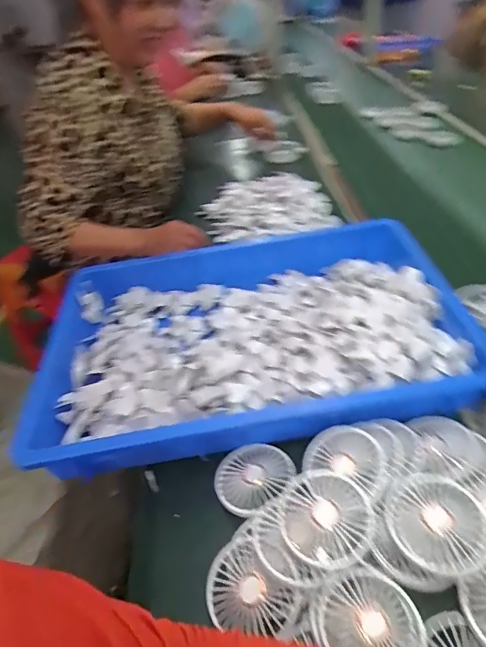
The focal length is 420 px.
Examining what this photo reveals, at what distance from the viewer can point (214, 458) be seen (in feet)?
1.732

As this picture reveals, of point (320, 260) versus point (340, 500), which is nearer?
point (340, 500)

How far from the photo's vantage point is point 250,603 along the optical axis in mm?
391

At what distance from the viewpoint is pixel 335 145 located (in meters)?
1.530

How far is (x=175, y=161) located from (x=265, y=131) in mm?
357

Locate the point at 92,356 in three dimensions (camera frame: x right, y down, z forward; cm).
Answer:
(-22.5, 4.9, 64.2)

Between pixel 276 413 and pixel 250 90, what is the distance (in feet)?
5.361

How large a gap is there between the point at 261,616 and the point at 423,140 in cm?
131.3

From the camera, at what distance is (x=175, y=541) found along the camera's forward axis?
479 millimetres

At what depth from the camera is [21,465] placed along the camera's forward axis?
1.554ft

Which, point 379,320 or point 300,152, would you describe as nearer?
point 379,320

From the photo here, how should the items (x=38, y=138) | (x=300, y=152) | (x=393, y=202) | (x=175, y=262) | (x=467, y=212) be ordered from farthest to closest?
(x=393, y=202), (x=467, y=212), (x=300, y=152), (x=38, y=138), (x=175, y=262)

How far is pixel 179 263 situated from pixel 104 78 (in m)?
0.453

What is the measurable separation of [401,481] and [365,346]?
0.158 meters

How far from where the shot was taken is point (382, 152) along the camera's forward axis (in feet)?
4.594

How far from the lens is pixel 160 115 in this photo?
111.2cm

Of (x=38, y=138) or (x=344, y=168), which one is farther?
(x=344, y=168)

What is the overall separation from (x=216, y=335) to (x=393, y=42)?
6.716 feet

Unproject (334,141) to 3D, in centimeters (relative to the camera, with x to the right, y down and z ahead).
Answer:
(33.8, -67.3, 152.8)

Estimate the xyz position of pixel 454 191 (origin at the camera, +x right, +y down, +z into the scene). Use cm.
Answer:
(67.6, -42.4, 131.6)

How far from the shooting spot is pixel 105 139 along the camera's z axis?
34.96 inches

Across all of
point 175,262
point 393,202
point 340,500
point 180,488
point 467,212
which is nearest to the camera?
point 340,500

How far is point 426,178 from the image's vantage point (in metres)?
1.357
